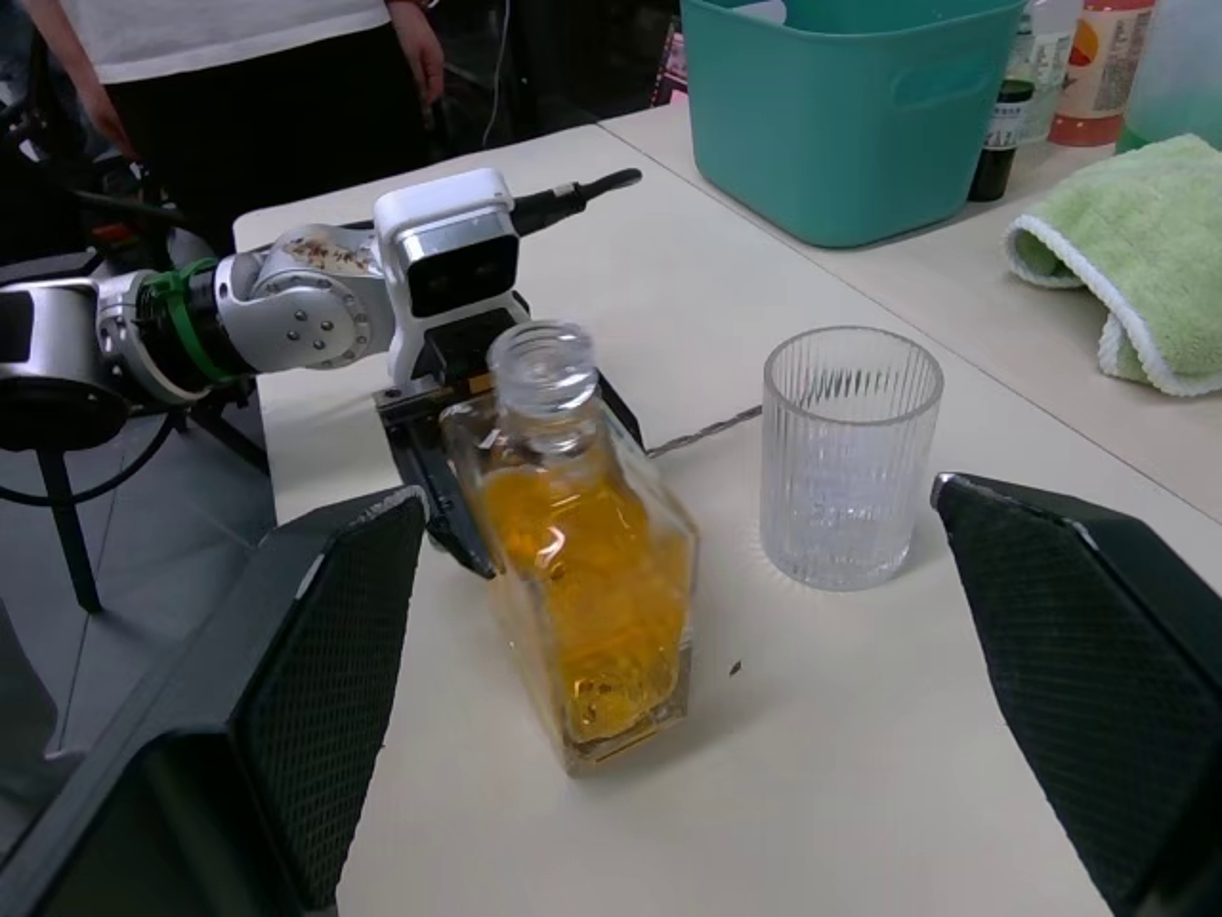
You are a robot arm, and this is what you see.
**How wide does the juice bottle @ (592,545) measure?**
5.6 centimeters

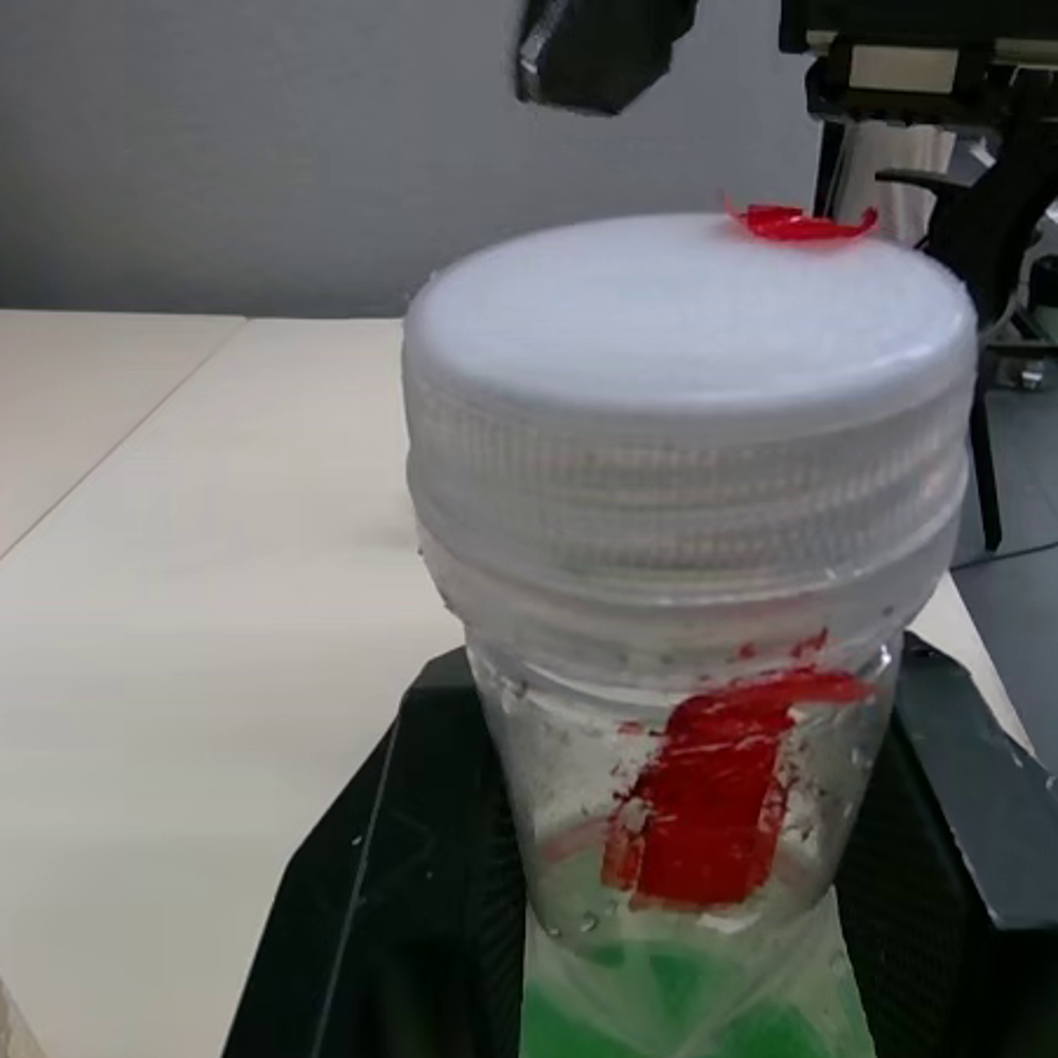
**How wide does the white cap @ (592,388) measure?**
3.5 centimeters

